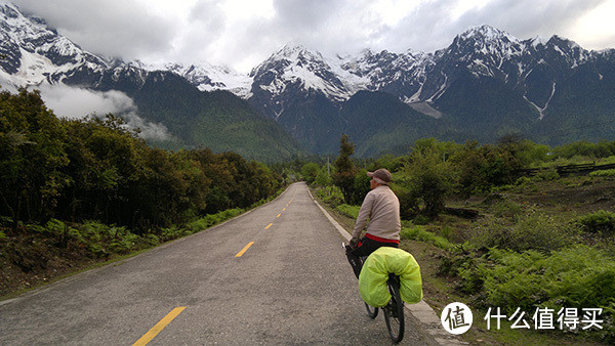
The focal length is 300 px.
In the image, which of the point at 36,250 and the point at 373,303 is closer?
the point at 373,303

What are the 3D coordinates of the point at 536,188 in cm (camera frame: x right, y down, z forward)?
(2369, 164, 3088)

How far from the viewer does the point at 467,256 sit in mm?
6469

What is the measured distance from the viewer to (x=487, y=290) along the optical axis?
16.1 feet

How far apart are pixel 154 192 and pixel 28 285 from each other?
9.24m

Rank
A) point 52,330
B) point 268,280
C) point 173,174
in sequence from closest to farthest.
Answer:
point 52,330, point 268,280, point 173,174

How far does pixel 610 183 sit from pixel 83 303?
117 feet

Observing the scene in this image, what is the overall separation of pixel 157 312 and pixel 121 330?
0.56 meters

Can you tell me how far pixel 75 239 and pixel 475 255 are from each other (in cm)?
1207

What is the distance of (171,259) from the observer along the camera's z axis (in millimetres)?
8570

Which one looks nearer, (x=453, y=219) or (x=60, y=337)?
(x=60, y=337)

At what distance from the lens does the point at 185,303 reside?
190 inches

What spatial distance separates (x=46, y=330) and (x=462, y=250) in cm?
801

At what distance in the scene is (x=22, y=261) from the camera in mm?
7246

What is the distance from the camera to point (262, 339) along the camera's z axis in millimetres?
3602

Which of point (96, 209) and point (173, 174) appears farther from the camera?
point (173, 174)

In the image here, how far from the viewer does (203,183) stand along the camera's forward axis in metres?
20.7

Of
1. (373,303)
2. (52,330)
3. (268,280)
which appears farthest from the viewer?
(268,280)

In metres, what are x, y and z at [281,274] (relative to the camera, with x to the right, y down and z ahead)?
(-0.56, 2.18, 6.39)

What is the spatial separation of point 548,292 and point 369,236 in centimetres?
253

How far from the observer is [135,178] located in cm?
1305

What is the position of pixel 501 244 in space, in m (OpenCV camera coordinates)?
(5.02, 1.84, 7.72)

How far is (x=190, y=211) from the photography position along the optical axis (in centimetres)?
2114
